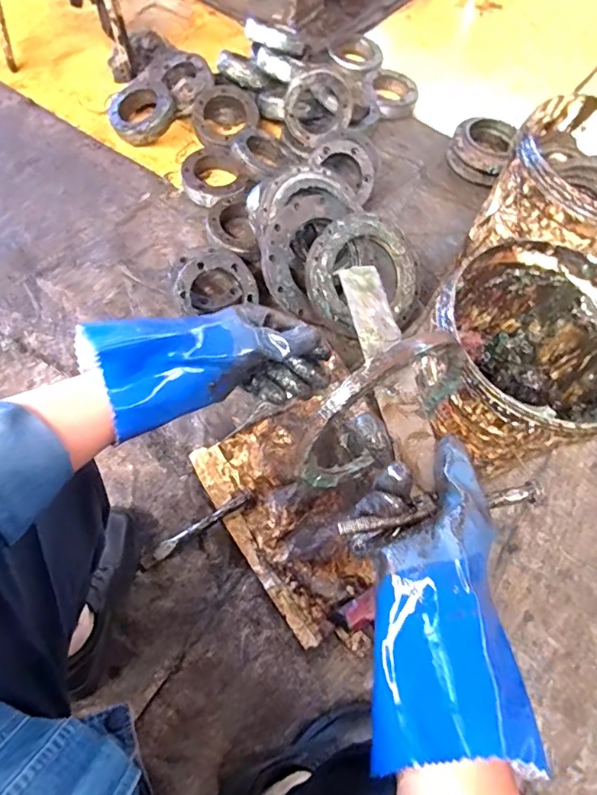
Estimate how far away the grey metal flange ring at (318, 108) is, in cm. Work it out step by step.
Edges: (313, 68), (313, 148)
Real size ≈ 19.2 cm
Size in pixels = 148 − 68 = 80 px
Focal length ≈ 480 px
Depth = focal length × real size / size in pixels = 480 × 19.2 / 80 = 115.2 cm
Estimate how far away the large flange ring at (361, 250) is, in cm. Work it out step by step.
Edges: (355, 213), (355, 337)
Real size ≈ 25.1 cm
Size in pixels = 337 − 213 = 124 px
Depth = focal length × real size / size in pixels = 480 × 25.1 / 124 = 97.2 cm
